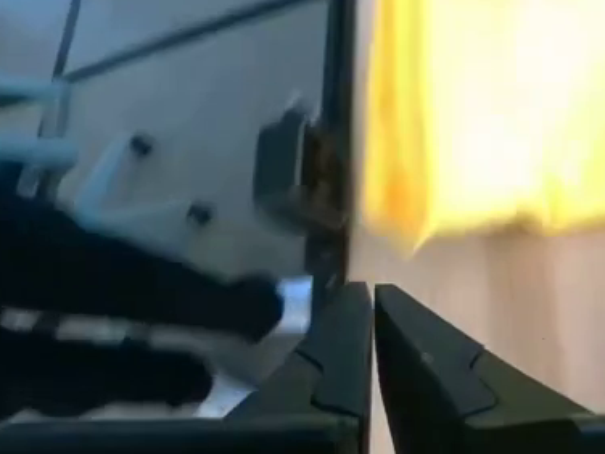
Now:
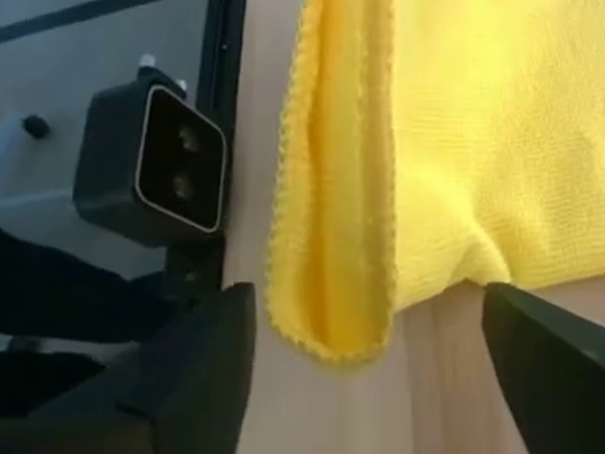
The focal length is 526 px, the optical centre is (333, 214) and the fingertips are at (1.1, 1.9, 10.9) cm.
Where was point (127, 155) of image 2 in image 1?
[293, 170]
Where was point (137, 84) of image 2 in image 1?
[288, 121]
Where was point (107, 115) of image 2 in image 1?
[270, 146]
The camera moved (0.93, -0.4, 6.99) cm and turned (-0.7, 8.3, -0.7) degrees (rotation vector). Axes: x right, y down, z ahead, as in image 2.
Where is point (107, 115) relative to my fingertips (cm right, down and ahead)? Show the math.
Match in image 1: (270, 146)
Lens distortion: small
Without the rotation = (270, 146) rotated by (0.7, -8.3, 0.7) degrees = (192, 136)
Shift in x = 192 − 107 = 85 px
Pixels from centre = 192 − 333 = -141 px
Depth = (focal length × move right − pixels from centre × move ahead) / shift = (526 × 0.93 − (-141) × 6.99) / 85 = (489.18 − (-985.59)) / 85 = 1474.77 / 85 = 17.4 cm
Right of the camera = (x − centre x) × depth / focal length = (107 − 333) × 17.4 / 526 = -7.5 cm
Down from the camera = (y − centre y) × depth / focal length = (115 − 214) × 17.4 / 526 = -3.3 cm
Offset = (right, down, depth) − fingertips = (-7.5, -3.3, 17.4) − (1.1, 1.9, 10.9) = (-8.6, -5.2, 6.5) cm
If I closed now, would that point be between the fingertips? no
